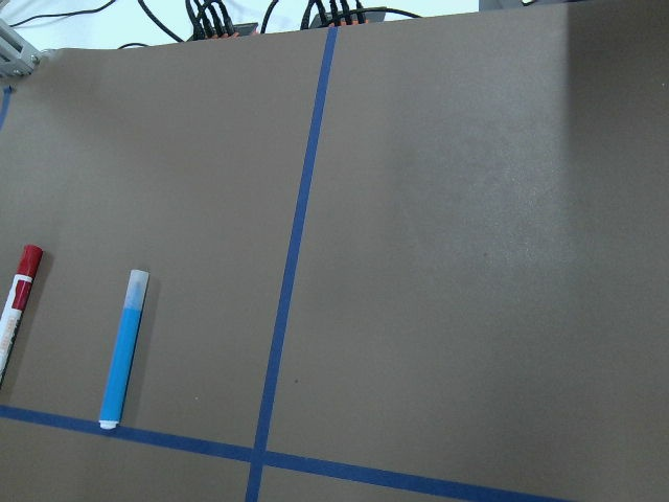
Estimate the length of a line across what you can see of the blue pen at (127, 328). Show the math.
Physical size: about 13.3 cm
Endpoints: (107, 429), (139, 270)
Size in the image = sqrt((139 - 107)^2 + (429 - 270)^2) = 162 px
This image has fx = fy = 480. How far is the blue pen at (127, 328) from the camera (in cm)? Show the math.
Distance from the camera = focal length * physical size / size in the image = 480 * 13.3 / 162 = 39.4 cm
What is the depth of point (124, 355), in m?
0.41
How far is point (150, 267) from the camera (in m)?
0.45
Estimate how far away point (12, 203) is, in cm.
52.0
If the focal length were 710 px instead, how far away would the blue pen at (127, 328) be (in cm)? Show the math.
Distance from the camera = focal length * physical size / size in the image = 710 * 13.3 / 162 = 58.3 cm
